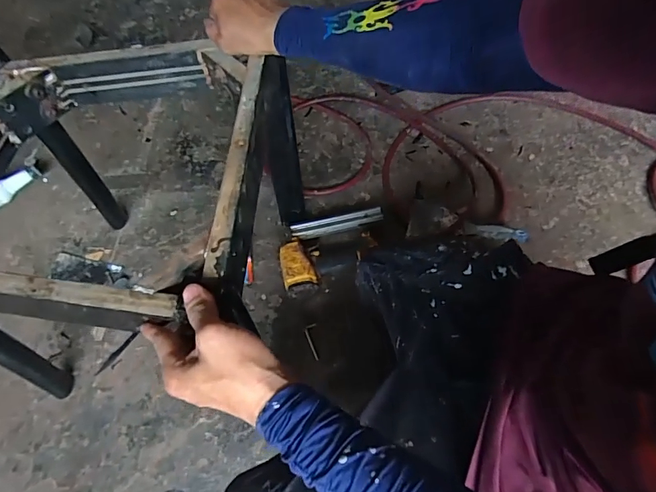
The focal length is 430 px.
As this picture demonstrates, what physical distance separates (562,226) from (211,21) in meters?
0.76

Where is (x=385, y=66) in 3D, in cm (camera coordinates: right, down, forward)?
(5.9, -18.4, 44.3)

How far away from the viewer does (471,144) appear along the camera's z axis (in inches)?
40.14

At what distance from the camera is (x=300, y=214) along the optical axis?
2.976ft

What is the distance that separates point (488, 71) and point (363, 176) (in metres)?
0.62

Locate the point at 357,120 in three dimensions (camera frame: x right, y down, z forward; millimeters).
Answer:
(73, -313, 1085)

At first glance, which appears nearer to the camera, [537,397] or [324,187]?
[537,397]

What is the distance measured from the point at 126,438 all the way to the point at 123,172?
61.1 cm

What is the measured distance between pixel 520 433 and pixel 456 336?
0.420ft

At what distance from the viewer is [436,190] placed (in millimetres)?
966

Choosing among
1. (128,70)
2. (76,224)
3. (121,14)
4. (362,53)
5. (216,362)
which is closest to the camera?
(216,362)

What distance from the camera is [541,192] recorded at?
3.080 ft

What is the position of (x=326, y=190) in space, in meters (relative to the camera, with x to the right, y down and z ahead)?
(-0.004, -0.124, 0.974)

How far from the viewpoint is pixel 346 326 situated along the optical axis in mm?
803

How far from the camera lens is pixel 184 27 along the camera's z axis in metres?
1.32

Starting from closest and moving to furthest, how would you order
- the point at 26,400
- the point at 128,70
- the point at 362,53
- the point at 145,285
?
the point at 145,285 → the point at 362,53 → the point at 128,70 → the point at 26,400

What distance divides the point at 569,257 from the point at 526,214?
0.12 m

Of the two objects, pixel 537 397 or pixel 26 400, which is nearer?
pixel 537 397

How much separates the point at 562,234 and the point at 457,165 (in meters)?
0.27

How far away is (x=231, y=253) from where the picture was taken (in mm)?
416

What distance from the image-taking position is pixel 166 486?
2.251 feet

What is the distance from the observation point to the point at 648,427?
23.9 cm

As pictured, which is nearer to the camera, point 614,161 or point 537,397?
point 537,397
